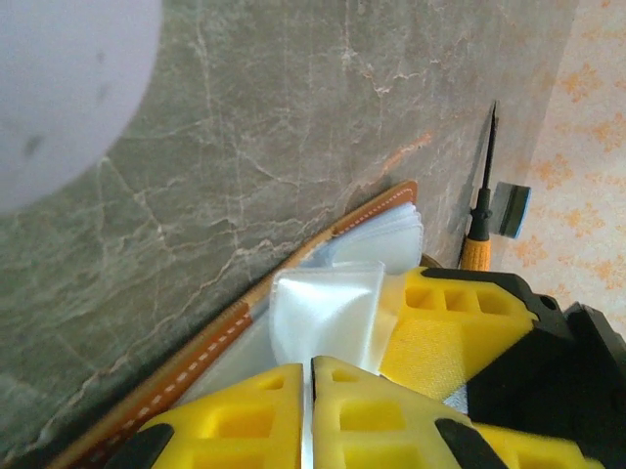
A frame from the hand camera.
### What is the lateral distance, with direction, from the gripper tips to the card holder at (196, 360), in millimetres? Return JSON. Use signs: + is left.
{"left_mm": 25}

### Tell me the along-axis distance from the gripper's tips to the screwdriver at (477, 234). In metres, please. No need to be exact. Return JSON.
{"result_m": 0.21}

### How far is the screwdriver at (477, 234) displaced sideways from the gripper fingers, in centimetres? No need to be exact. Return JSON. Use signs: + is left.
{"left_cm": -13}

